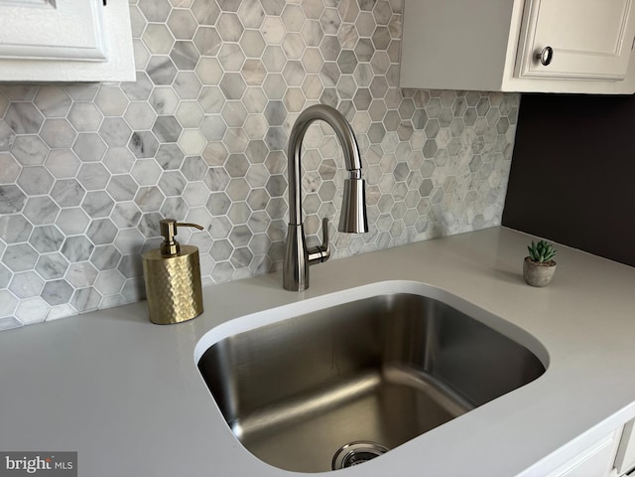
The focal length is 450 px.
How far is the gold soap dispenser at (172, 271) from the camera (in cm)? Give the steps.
Endpoints: (172, 219), (172, 324)
Actual span ~ 20.5 cm
Apparent span = 324 - 219 = 105 px
Depth = focal length * actual span / apparent span = 450 * 20.5 / 105 = 87.9 cm
